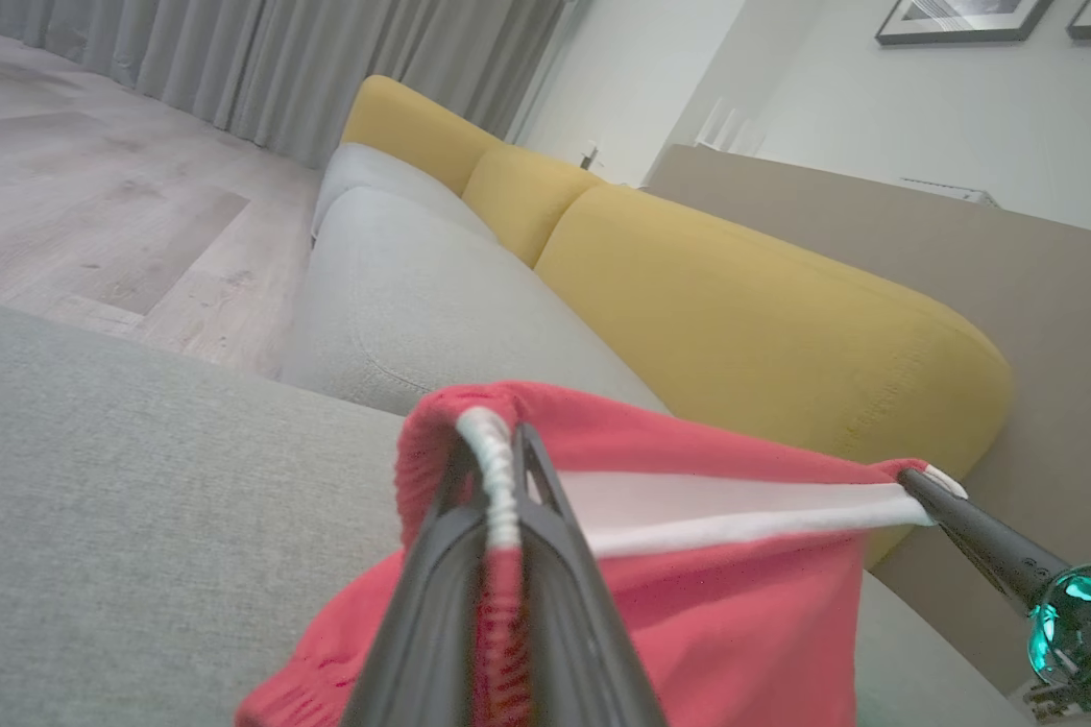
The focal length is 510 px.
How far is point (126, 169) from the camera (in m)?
1.607
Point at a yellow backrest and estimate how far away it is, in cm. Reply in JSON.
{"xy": [791, 350], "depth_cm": 73.9}
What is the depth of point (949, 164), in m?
1.175
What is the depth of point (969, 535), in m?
0.235
